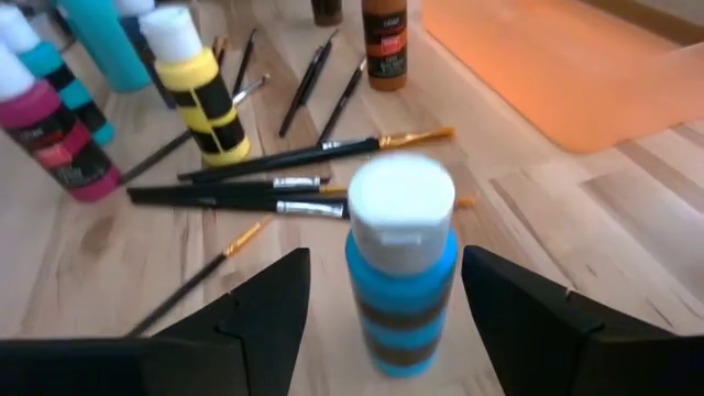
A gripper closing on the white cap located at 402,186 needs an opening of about 0.024 m.
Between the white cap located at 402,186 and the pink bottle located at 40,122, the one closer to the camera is the white cap.
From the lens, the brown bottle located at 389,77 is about 0.291 m away.
